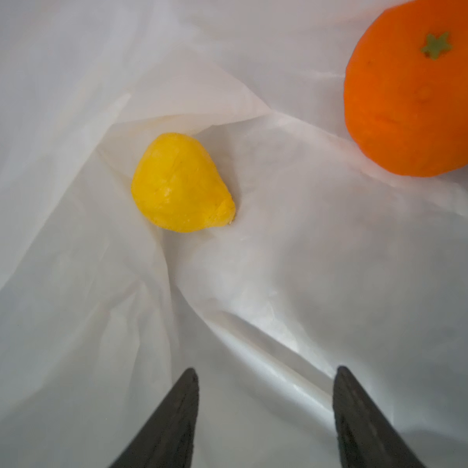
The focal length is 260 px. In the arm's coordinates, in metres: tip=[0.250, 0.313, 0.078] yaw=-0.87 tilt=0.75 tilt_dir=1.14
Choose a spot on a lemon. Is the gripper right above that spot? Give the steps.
Lemon: at (181, 184)
Spot straight below the gripper: (303, 345)
Error right in the picture ≈ -0.052 m
Error up in the picture ≈ 0.081 m
Picture right, in the arm's axes = (cos(yaw), sin(yaw)) = (cos(-0.87), sin(-0.87)) = (0.645, -0.764)
Picture up, in the arm's axes = (-sin(yaw), cos(yaw)) = (0.764, 0.645)
Move = error right × picture right + error up × picture up = -0.052 × (0.645, -0.764) + 0.081 × (0.764, 0.645) = (0.028, 0.092) m
Target = tip + move = (0.250, 0.313) + (0.028, 0.092) = (0.278, 0.405) m
Distance to move = √(0.028² + 0.092²) = 0.096 m
Lined up (within 0.02 m)? 0.096 ≥ 0.02, so no
